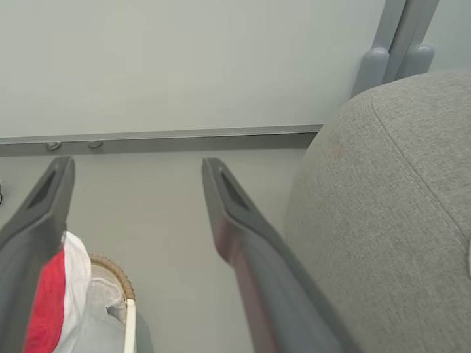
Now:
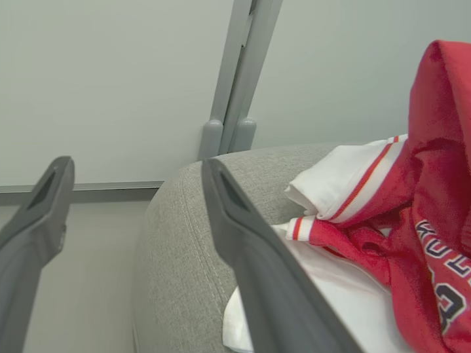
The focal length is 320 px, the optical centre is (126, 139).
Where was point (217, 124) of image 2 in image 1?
[381, 52]
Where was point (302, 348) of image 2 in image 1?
on the gripper
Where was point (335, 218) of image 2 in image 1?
out of view
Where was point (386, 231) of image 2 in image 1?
out of view
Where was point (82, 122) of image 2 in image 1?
[218, 61]
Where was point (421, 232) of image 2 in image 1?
out of view
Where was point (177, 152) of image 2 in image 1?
[327, 91]
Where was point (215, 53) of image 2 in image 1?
out of view
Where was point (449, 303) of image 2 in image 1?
out of view
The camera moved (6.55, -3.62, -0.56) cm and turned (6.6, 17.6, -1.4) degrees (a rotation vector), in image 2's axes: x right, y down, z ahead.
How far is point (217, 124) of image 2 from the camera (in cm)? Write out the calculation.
In image 1: (381, 52)
Lens distortion: too large to triangulate
Depth by eye ≈ 61.4 cm
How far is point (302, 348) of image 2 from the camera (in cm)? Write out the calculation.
In image 1: it moves with the camera, so can't triangulate
Depth by eye ≈ 5.3 cm
